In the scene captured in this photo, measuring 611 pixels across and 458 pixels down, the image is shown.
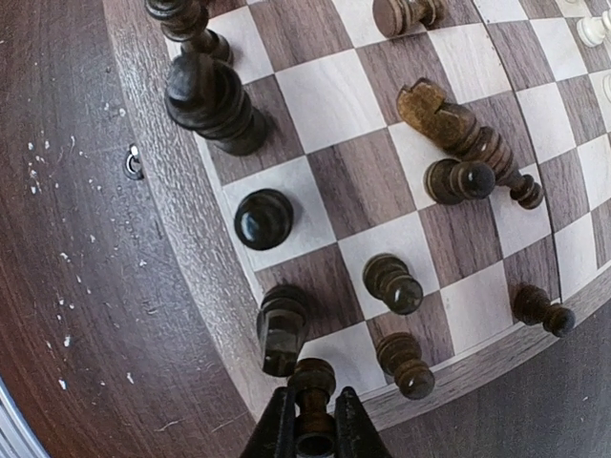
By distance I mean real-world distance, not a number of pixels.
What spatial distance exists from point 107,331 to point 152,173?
0.288 feet

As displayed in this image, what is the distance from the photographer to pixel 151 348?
5.27 inches

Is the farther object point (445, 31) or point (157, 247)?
point (157, 247)

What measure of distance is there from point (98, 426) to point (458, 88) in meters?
0.249

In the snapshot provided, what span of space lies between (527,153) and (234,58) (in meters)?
0.117

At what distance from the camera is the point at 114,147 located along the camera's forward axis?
124 millimetres

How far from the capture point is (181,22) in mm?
63

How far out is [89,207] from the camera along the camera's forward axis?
0.126 meters

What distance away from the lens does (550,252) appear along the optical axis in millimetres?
112

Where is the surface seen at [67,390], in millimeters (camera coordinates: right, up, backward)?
(-141, -95, -135)

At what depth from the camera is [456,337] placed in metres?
0.113

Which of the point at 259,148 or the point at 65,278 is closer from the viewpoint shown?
the point at 259,148

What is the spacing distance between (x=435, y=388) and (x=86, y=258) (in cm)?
16.6

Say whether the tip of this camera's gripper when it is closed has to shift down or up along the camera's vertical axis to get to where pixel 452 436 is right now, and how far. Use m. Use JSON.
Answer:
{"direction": "down", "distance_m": 0.067}

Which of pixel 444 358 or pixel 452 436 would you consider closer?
pixel 444 358

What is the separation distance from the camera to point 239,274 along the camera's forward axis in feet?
0.353

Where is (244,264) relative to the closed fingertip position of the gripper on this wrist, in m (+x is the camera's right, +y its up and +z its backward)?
(-0.024, 0.042, -0.015)

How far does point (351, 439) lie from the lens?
0.064 meters

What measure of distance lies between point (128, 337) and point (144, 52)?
0.413 ft

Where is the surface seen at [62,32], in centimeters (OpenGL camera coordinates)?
(-13.2, 10.3, -11.6)

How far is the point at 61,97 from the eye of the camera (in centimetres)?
12.0

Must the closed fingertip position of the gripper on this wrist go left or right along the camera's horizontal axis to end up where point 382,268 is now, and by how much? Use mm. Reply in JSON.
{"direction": "right", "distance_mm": 21}

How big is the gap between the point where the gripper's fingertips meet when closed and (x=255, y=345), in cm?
3.0

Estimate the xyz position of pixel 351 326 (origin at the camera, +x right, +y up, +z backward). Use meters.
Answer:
(0.015, -0.036, -0.111)

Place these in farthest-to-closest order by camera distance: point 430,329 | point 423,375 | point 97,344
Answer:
point 97,344
point 430,329
point 423,375

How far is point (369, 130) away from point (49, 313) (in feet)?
0.588

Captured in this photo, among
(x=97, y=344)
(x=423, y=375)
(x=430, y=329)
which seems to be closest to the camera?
(x=423, y=375)
